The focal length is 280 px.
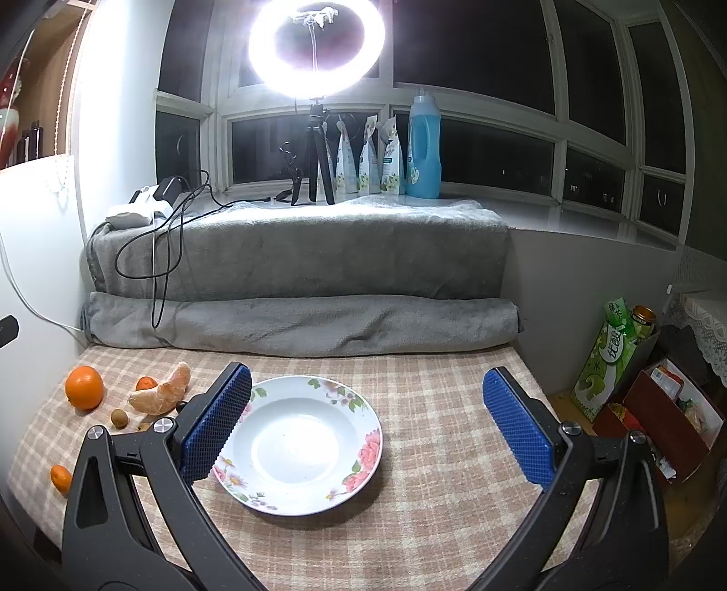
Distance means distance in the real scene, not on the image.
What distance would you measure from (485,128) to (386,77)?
1.581 ft

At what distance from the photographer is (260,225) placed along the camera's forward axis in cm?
38.4

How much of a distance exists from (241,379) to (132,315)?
48.5cm

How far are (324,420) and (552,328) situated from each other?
1.577 ft

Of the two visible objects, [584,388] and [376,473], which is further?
[584,388]

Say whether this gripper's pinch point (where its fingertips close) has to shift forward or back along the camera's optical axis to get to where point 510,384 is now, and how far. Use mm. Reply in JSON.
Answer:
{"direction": "back", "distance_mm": 42}

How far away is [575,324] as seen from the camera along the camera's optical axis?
1.593 feet

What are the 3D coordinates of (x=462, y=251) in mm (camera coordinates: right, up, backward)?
(148, 55, -407)

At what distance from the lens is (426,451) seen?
0.843 feet

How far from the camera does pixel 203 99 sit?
0.821 metres

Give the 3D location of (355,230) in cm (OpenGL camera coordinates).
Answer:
(-1.4, 8.0, -39.3)

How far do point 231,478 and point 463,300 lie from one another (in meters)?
0.401

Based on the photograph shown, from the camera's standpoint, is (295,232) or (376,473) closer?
(376,473)

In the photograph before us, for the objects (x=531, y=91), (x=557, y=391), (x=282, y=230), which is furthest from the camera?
(x=531, y=91)

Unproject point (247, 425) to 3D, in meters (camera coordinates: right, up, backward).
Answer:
(-0.131, -0.154, -0.265)

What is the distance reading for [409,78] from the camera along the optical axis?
0.922 metres

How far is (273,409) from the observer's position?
11.51 inches

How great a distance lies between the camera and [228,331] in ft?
1.268

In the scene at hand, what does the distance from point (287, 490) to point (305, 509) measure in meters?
0.037

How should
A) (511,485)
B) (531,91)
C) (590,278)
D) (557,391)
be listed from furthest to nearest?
(531,91)
(557,391)
(590,278)
(511,485)

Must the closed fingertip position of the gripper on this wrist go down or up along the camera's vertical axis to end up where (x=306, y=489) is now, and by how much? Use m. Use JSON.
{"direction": "down", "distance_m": 0.149}

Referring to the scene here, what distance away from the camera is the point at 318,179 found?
56.2 cm

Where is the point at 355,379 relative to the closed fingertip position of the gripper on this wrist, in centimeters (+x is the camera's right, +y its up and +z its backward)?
(-1.5, -8.9, -23.7)

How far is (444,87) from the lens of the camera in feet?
3.075

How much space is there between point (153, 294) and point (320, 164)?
0.399 metres

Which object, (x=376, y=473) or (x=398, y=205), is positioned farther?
(x=398, y=205)

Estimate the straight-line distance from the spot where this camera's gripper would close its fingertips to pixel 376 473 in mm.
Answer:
181
